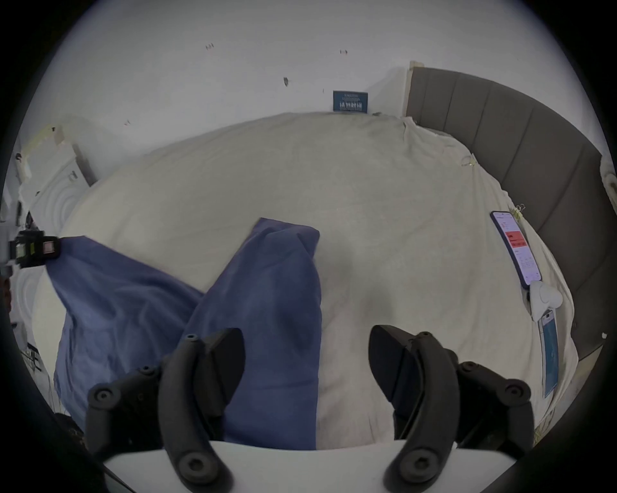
Q1. How far away from the viewer does the spot at pixel <352, 366> sit (inches)?
A1. 5.5

Q2. How far away from the viewer does the spot at pixel <306, 161> sit (inches)?
A2. 13.6

Q3. How far away from the viewer does the spot at pixel <351, 257> sit (inches)?
A3. 8.1

Q4. How far away from the viewer does the spot at pixel <209, 273> sit (inches)?
A4. 7.9

Q5. How far away from the viewer does the spot at pixel <243, 153> sit (inches)?
A5. 15.8

Q6. How far away from the viewer does the spot at pixel <386, 108> sit (inches)?
A6. 28.3

Q7. Estimate depth: the spot at pixel <289, 244>. Measure in inches.
A7. 7.9

